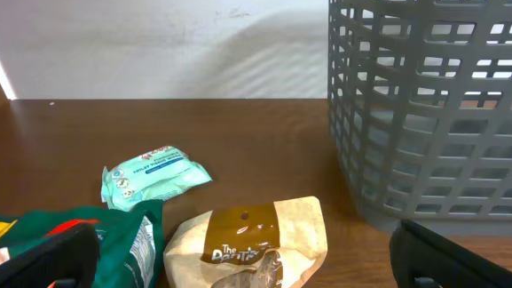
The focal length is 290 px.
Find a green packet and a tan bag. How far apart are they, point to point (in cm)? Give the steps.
Green packet: at (157, 175), depth: about 34.4 cm
Tan bag: at (248, 250), depth: about 24.3 cm
Gap across the image: about 12.0 cm
Depth gap = 34.4 - 24.3 = 10.1 cm
Distance = sqrt(gap across the image^2 + depth gap^2) = sqrt(12.0^2 + 10.1^2) = 15.7 cm
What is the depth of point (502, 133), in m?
0.217
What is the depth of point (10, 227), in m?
0.274
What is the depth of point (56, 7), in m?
0.541
